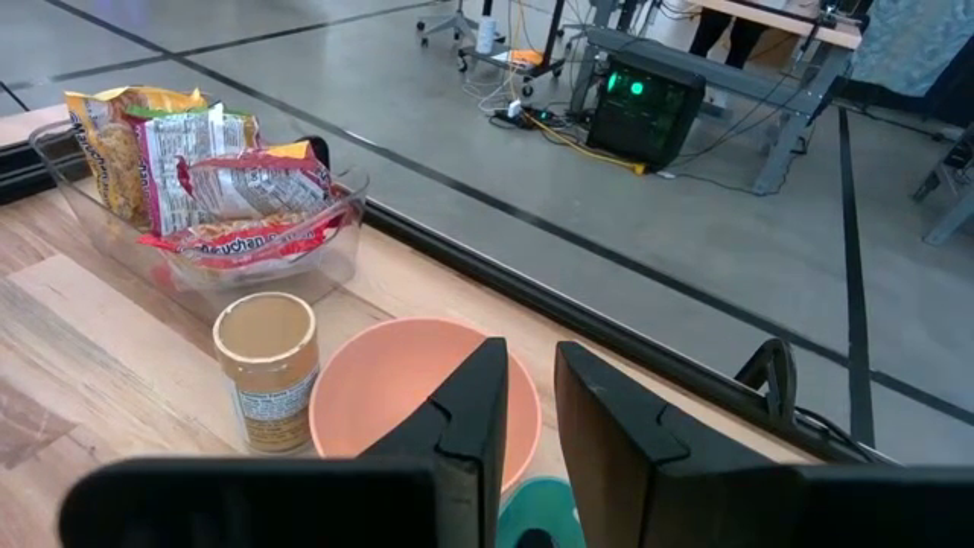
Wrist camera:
Query: Tell me the width of the snack bag located at (259, 183) in the real world. Give it in centimetres. Digits only.
Result: 5.6
